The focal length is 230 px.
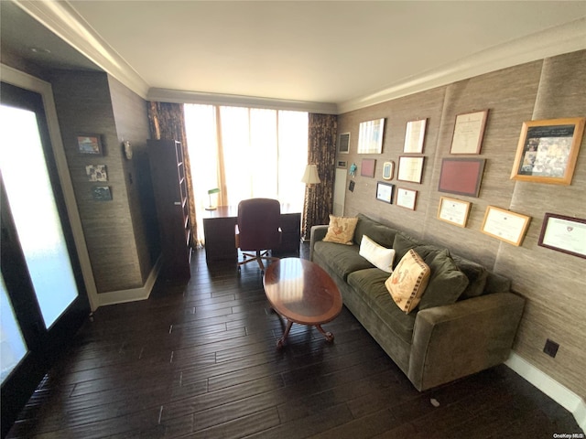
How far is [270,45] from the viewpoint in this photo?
1.75 m

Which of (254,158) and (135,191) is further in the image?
(254,158)

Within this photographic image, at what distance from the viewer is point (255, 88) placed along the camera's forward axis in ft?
9.71

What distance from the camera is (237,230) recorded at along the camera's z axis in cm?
323

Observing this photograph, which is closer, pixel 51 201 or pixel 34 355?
pixel 34 355

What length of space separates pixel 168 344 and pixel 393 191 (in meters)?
2.95

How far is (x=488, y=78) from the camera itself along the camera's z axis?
184cm

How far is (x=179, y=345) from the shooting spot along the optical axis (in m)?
2.00

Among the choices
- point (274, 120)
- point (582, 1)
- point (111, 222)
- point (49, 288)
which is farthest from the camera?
point (274, 120)

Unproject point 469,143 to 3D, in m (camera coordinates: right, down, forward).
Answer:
(1.56, -0.68, 2.00)

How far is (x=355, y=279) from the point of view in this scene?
2.26m

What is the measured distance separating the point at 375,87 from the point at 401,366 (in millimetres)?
3002

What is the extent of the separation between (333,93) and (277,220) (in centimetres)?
197

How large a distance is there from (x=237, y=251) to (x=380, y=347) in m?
2.43

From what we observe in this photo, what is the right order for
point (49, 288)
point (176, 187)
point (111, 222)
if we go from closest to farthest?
point (49, 288), point (111, 222), point (176, 187)

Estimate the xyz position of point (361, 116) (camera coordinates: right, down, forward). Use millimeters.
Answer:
(1056, -1595, 3510)

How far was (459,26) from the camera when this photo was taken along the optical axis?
4.75ft

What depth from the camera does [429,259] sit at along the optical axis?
1.99 meters

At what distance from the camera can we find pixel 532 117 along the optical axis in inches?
62.7

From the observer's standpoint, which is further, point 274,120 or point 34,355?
point 274,120

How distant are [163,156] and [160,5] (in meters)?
1.66

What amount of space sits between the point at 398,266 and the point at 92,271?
3.07 meters

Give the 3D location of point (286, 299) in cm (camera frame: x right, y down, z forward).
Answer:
(-6, 69, 195)
